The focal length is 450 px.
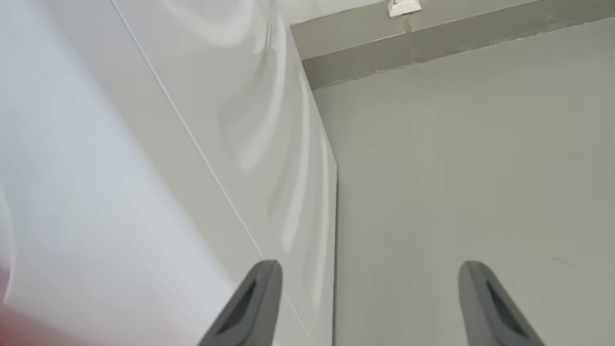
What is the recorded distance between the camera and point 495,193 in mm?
622

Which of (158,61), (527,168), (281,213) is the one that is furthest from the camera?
(527,168)

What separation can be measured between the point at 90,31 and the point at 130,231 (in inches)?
4.34

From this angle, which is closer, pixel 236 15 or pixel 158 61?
pixel 158 61

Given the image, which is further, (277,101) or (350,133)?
(350,133)

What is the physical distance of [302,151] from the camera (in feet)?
1.867

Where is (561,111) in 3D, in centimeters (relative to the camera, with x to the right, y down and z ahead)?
(41.8, -10.3, 72.3)

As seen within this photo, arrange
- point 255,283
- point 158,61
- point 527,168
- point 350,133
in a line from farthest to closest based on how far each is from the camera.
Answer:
point 350,133 > point 527,168 > point 158,61 > point 255,283

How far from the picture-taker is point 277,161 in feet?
1.484

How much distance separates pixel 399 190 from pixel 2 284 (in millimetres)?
514

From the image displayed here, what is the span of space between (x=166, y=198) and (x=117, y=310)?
0.394 feet

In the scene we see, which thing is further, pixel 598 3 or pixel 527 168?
pixel 598 3

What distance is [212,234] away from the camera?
0.292 m

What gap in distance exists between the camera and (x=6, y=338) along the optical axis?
13.84 inches

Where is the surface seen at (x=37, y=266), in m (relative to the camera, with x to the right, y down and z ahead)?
(-0.171, 0.060, 0.297)

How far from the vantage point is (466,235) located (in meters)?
0.576

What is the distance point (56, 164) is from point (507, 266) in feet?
1.543

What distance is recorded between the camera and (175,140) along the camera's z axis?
27.5 cm

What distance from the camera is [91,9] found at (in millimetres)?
231

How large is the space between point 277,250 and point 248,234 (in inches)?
2.23

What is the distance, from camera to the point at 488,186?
0.638 m

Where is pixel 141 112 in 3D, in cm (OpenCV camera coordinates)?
(-8.5, -3.0, 25.0)

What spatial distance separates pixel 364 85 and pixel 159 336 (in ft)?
2.572
